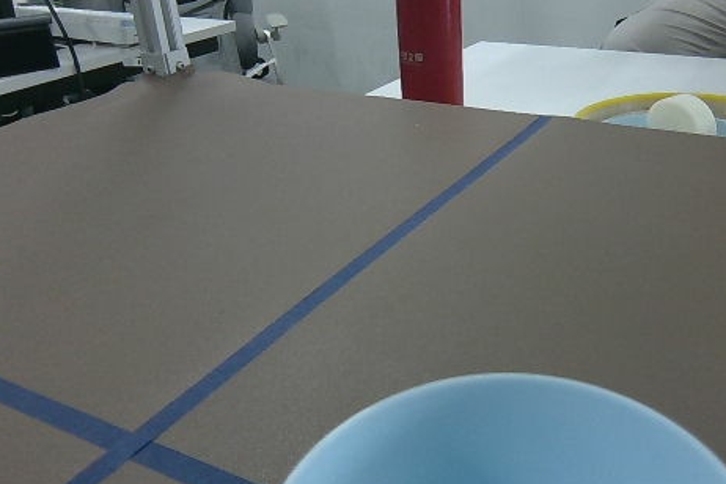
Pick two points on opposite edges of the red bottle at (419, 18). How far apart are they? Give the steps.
Real span: about 6.4 cm
Endpoints: (396, 20), (462, 17)
Apparent span = sqrt((462 - 396)^2 + (20 - 17)^2) = 66 px
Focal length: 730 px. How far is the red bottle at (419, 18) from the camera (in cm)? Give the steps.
Depth = focal length * real span / apparent span = 730 * 6.4 / 66 = 70.8 cm
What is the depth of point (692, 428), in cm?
25.5
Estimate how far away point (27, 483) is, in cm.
24.3
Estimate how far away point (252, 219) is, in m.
0.424
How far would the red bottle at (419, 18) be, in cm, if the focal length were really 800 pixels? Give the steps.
Depth = focal length * real span / apparent span = 800 * 6.4 / 66 = 77.6 cm
